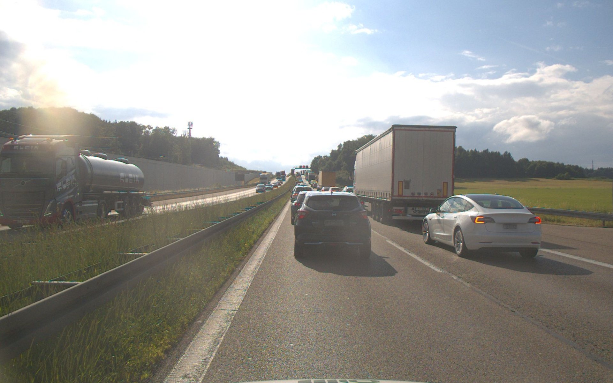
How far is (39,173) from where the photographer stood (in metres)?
23.6

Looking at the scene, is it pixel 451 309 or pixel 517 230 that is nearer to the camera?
pixel 451 309

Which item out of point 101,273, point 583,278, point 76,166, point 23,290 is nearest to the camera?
point 23,290

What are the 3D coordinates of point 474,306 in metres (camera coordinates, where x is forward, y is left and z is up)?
(6.94, -2.20, -1.52)

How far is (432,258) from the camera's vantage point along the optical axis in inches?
459

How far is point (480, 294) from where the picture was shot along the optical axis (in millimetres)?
7683

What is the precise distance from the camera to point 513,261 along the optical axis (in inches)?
439

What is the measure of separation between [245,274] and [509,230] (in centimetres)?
601

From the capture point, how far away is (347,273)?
955 cm

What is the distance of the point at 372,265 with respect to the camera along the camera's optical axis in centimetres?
1059

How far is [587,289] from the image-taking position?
8.13 metres

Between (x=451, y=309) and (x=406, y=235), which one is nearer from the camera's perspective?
(x=451, y=309)

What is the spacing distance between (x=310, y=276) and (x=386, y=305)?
2.44 metres

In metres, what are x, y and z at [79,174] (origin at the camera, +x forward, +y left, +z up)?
(22.82, 10.28, 0.60)

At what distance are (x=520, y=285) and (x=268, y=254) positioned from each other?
225 inches

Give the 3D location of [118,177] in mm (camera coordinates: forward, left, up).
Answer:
(29002, 10843, 594)

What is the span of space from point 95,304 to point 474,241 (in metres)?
9.12

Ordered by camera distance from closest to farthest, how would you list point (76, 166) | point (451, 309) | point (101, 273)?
point (101, 273)
point (451, 309)
point (76, 166)

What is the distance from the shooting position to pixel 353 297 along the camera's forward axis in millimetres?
7338

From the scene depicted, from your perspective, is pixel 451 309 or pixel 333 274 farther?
pixel 333 274

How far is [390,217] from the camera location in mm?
23120

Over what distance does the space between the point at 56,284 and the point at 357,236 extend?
753 centimetres

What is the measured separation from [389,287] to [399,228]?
1242 cm
